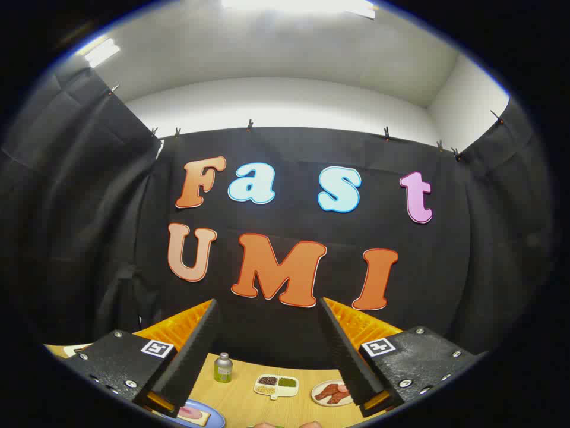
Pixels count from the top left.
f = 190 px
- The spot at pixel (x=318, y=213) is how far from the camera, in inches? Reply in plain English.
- The camera sees the spot at pixel (x=318, y=213) at a depth of 31.5 in.
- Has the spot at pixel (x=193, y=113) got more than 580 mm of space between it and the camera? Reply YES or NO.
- YES
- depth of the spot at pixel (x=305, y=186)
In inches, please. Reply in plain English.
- In camera coordinates, the spot at pixel (x=305, y=186) has a depth of 33.1 in.
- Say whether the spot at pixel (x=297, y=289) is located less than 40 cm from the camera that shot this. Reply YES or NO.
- NO
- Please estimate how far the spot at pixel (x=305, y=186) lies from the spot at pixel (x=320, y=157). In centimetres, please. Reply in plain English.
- The straight-line distance between the spot at pixel (x=305, y=186) and the spot at pixel (x=320, y=157) is 19.1 cm.
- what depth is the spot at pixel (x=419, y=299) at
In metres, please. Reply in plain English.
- In this image, the depth of the spot at pixel (x=419, y=299) is roughly 0.622 m.
